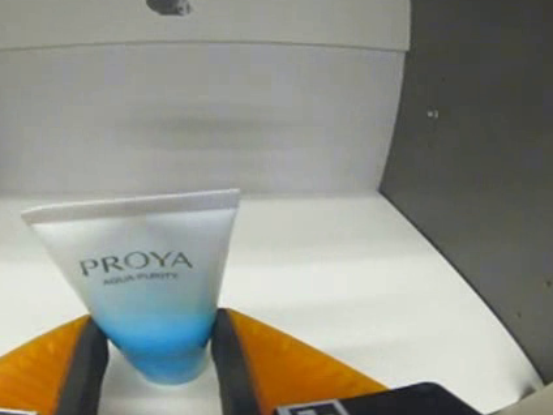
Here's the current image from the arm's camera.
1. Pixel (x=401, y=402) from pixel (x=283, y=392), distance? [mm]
32
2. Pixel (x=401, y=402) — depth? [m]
0.086
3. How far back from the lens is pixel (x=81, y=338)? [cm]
11.8
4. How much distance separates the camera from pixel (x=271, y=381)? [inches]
4.2
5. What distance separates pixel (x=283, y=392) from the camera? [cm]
10.1
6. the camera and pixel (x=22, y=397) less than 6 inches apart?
yes
